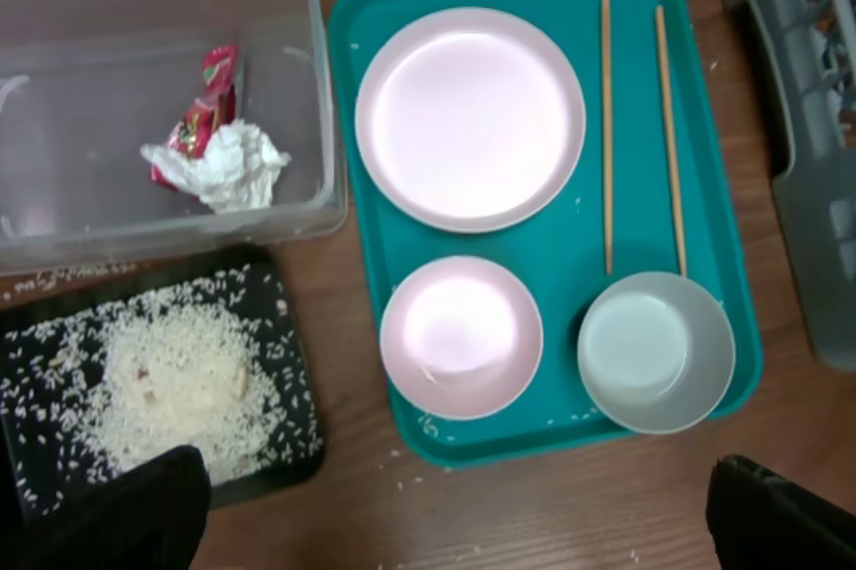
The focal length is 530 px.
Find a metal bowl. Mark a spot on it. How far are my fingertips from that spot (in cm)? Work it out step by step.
Where the fingertips would meet: pixel (456, 476), depth ~ 9.5 cm
Metal bowl: pixel (655, 350), depth ~ 43.2 cm
Ahead = object depth - fingertip depth = 43.2 - 9.5 = 33.7 cm
Right of the fingertips ~ 16.1 cm
Down from the fingertips ~ 1.4 cm
Straight-line distance = sqrt(ahead**2 + right**2 + down**2) = sqrt(33.7**2 + 16.1**2 + 1.4**2) = 37.4 cm
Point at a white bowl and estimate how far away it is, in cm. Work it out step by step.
Pixel: (460, 335)
Edge pixels: (379, 338), (542, 338)
Size in the image = 542 - 379 = 163 px
Actual size ~ 12.7 cm
Depth = focal length * actual size / size in the image = 530 * 12.7 / 163 = 41.3 cm
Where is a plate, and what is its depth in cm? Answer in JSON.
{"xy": [468, 118], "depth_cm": 43.9}
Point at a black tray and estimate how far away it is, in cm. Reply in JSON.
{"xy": [302, 451], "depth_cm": 42.2}
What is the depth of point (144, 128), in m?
0.435
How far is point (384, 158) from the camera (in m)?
0.429
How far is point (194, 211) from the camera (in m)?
0.430
